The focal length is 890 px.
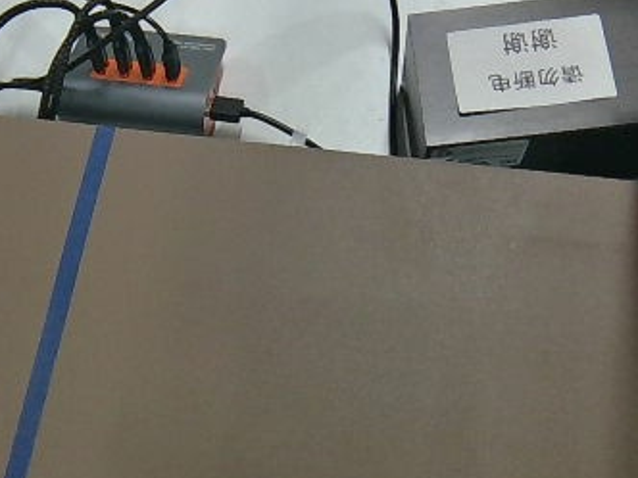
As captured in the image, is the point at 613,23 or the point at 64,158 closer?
the point at 64,158

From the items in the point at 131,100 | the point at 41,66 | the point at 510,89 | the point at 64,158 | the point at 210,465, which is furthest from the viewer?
the point at 41,66

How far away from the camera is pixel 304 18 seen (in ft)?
1.914

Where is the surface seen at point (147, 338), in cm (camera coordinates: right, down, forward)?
(-7.9, 4.5, 40.0)

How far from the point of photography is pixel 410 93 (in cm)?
51.8

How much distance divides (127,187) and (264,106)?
0.505 feet

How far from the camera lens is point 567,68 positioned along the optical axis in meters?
0.482

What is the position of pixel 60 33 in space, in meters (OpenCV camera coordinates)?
(-0.170, -0.135, 0.585)

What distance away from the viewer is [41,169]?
434mm

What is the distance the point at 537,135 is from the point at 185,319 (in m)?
0.204

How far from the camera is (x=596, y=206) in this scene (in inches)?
16.35

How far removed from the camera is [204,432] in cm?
38.2

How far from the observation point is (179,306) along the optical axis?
405 mm

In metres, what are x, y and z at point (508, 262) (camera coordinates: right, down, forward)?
(0.084, 0.011, 0.407)

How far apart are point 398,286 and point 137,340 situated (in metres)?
0.121

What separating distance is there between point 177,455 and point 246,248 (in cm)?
10.1

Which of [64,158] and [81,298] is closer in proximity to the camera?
[81,298]

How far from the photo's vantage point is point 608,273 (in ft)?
1.323

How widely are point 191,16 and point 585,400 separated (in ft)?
1.165

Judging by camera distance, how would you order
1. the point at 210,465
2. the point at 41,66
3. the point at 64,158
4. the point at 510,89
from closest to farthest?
the point at 210,465
the point at 64,158
the point at 510,89
the point at 41,66

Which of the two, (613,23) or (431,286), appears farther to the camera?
(613,23)

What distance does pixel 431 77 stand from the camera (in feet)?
1.584

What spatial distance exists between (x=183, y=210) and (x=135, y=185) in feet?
0.091
